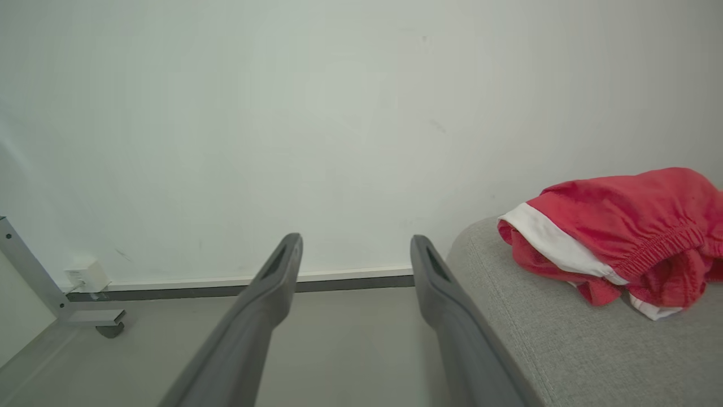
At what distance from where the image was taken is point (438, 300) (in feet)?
0.259

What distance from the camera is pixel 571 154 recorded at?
0.570 metres

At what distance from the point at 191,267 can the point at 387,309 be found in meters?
0.574

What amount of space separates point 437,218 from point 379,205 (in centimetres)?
14.3

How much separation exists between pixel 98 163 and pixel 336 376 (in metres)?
0.758

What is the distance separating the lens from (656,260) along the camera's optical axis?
199 mm

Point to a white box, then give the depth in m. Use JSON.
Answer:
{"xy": [87, 275], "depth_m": 0.782}

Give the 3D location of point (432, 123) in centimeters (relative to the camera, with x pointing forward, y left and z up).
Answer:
(56.1, -14.4, 20.8)

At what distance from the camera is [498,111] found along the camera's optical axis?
1.777 feet

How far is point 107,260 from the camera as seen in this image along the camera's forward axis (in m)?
0.804

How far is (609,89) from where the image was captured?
1.649ft

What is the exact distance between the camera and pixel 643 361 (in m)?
0.188

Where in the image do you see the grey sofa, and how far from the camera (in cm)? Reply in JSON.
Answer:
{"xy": [564, 339], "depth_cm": 22.6}

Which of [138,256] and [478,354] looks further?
[138,256]

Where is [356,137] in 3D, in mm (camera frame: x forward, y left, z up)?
(585, 12, 188)

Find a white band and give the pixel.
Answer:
[559, 243]

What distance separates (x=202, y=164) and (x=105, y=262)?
1.654 feet

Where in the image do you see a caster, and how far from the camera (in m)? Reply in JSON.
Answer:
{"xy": [112, 330], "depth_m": 0.730}

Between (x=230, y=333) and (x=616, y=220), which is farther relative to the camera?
(x=616, y=220)

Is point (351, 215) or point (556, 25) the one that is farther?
point (351, 215)

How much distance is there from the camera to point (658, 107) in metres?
0.508
